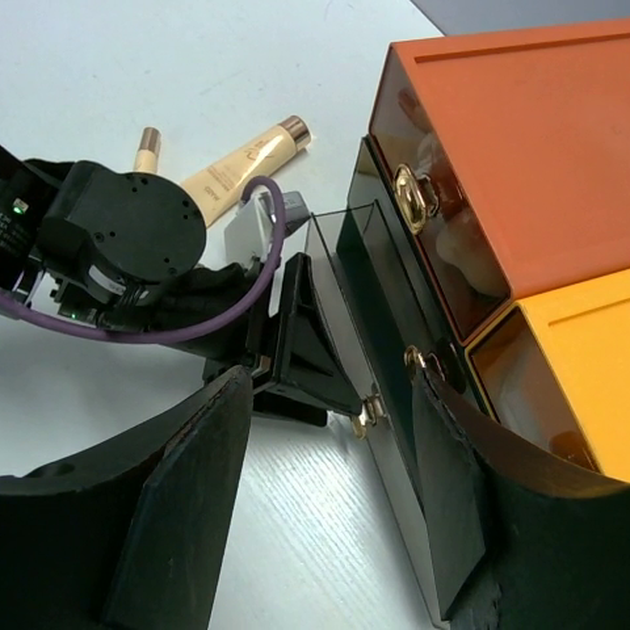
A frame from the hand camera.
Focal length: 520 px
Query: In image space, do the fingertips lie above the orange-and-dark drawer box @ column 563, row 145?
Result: No.
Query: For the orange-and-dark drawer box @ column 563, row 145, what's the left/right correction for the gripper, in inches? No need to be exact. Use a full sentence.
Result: I need to move sideways to line up with the orange-and-dark drawer box @ column 563, row 145, and the move is 5 in to the right.
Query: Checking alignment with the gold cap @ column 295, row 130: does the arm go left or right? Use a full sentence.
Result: The gold cap @ column 295, row 130 lies to the gripper's left.
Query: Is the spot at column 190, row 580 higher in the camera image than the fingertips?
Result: No.
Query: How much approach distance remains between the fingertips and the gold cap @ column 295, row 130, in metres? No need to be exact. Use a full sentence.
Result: Along where the gripper points, the separation between its tips and the gold cap @ column 295, row 130 is 0.39 m.
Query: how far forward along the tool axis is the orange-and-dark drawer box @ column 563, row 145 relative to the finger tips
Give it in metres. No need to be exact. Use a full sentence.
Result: The forward offset of the orange-and-dark drawer box @ column 563, row 145 from the gripper's fingertips along the approach axis is 0.17 m.
